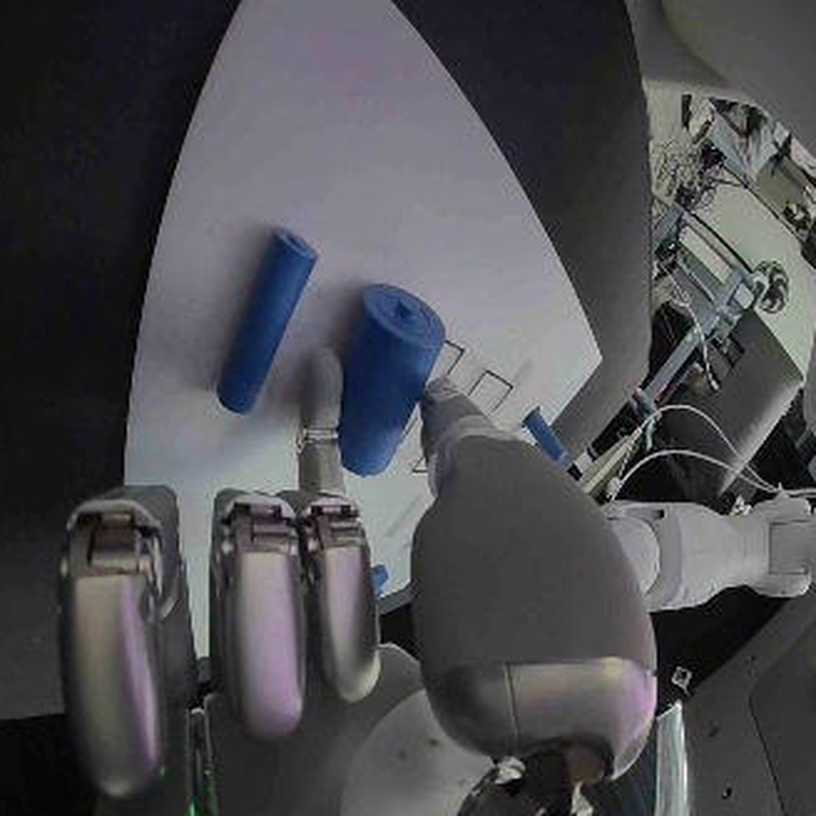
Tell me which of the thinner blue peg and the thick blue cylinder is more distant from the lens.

The thick blue cylinder.

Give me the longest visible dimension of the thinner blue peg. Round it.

Around 5 centimetres.

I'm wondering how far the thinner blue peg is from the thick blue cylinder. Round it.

Around 4 centimetres.

